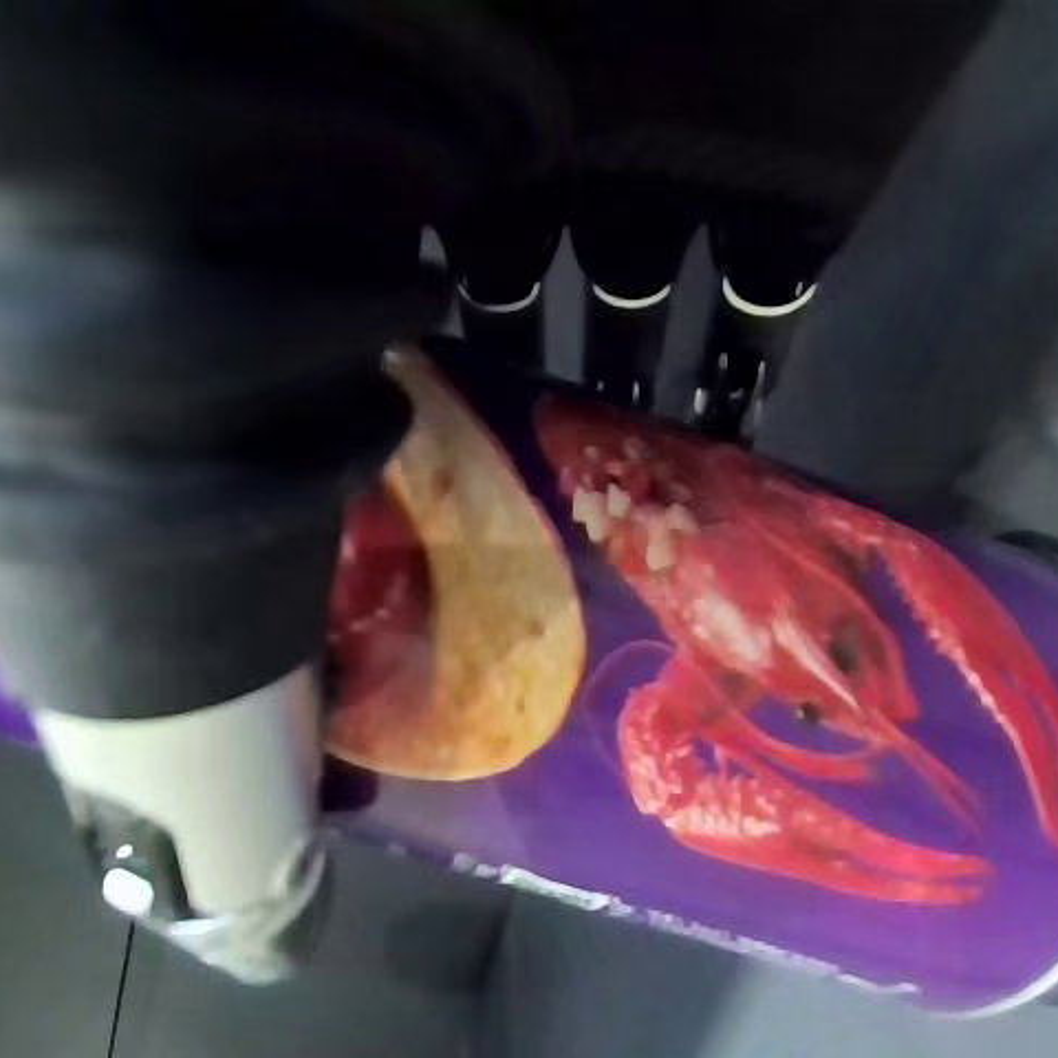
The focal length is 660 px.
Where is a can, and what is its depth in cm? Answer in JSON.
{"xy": [660, 684], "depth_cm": 8.6}
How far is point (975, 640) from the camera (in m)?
0.091
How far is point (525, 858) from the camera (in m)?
0.090
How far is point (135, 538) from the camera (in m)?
0.050
